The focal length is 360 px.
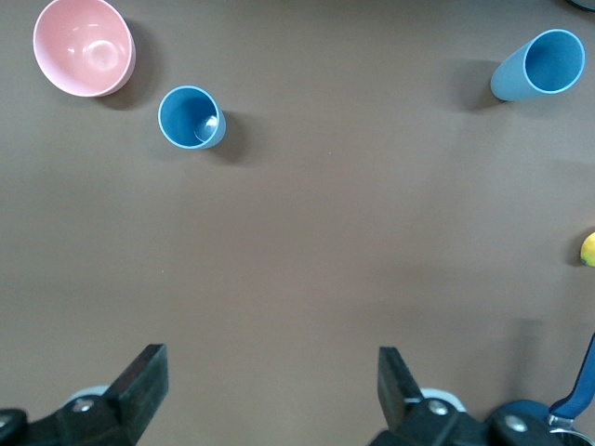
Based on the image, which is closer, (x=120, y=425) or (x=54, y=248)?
(x=120, y=425)

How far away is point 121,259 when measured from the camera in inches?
23.33

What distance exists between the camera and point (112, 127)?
56.3 centimetres

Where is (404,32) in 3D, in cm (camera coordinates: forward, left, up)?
(54.5, -16.0, 29.3)

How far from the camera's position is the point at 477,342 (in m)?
0.616

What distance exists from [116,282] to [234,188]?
0.255 meters

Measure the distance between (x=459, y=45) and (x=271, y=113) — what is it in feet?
1.008

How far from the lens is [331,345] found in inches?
24.22

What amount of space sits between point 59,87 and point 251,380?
54.2 cm

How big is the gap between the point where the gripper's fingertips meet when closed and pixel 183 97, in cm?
41.7

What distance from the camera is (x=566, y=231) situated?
589mm

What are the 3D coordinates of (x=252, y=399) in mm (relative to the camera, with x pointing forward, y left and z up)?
(629, 83, -307)

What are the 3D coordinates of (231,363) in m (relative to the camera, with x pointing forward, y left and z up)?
(0.620, 0.119, -0.241)

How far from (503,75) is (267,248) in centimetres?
43.7

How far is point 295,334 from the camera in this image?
61.2cm

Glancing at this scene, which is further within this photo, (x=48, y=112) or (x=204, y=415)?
(x=204, y=415)

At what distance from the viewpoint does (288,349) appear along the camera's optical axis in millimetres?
616

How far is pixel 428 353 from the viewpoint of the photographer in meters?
0.618

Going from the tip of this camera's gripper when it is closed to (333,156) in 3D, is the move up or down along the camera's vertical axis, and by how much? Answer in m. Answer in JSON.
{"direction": "up", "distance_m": 0.167}

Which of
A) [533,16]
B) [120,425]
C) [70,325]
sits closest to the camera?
[120,425]

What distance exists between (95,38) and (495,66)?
60.6 centimetres

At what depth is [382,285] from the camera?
60.0 centimetres

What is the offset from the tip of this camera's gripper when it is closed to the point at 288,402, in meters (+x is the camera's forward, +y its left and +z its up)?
(0.467, 0.009, -0.255)

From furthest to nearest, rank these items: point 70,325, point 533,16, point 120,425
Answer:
1. point 70,325
2. point 533,16
3. point 120,425

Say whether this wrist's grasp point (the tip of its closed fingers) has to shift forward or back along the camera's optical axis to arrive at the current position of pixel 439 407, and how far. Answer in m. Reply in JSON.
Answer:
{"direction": "back", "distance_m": 0.061}

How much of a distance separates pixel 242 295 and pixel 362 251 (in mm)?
213

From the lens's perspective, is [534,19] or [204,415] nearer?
[534,19]
